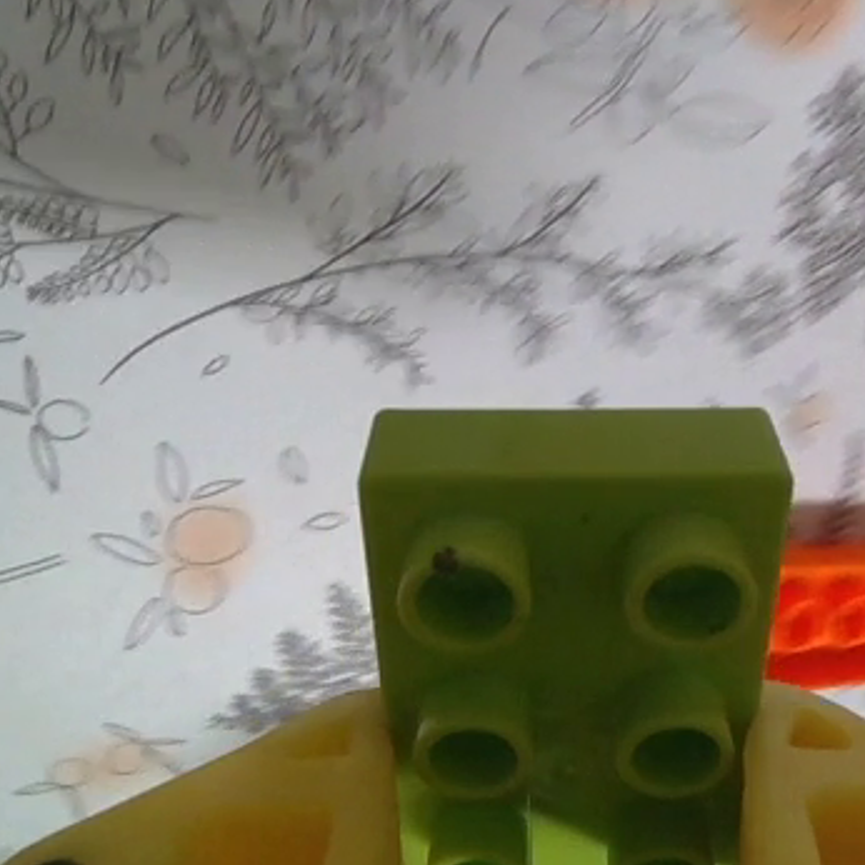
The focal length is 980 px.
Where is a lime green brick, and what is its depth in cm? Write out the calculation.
Position in the image: (581, 538)
Edges: (382, 698), (757, 695)
Size in the image = √((757 − 382)² + (698 − 695)²) = 375 px
True size ≈ 3.2 cm
Depth = focal length × true size ÷ size in the image = 980 × 3.2 ÷ 375 = 8.4 cm
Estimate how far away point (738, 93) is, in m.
0.181
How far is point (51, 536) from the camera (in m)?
0.152
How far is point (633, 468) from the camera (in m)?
0.075
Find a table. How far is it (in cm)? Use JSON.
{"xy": [41, 283], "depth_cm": 14.1}
